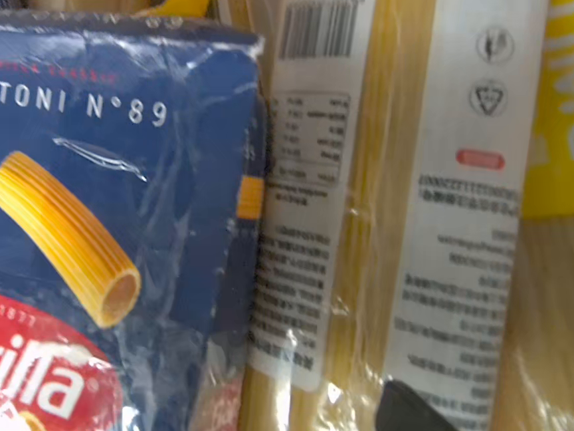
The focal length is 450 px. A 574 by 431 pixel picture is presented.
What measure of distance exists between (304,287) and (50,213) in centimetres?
8.8

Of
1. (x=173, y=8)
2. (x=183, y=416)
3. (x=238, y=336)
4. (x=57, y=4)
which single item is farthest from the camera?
(x=57, y=4)

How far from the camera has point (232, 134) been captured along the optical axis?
121 mm

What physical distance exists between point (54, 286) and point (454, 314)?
0.390 feet

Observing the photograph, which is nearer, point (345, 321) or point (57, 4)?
point (345, 321)

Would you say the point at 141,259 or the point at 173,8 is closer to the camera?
the point at 141,259

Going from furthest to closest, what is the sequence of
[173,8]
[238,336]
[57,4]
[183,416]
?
[57,4], [173,8], [238,336], [183,416]

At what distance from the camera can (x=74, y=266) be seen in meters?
0.123

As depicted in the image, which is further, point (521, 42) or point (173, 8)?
point (173, 8)

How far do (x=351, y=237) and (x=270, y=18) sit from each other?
0.308 ft

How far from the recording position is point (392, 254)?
0.518ft

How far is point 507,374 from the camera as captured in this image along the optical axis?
0.594ft

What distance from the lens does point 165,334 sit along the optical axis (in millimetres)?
120

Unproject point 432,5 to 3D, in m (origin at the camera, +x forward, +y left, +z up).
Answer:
(0.155, -0.044, 0.063)

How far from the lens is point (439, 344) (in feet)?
0.514

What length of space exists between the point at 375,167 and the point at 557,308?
0.070m

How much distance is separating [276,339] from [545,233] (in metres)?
0.093

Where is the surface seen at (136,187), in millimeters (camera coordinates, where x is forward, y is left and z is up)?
(123, 43, 7)

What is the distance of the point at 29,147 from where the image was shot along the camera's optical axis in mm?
123

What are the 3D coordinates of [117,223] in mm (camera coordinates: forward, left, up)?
(123, 49, -3)

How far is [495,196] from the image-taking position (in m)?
0.157

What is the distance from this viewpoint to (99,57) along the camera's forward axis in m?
0.122

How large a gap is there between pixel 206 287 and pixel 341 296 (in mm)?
56
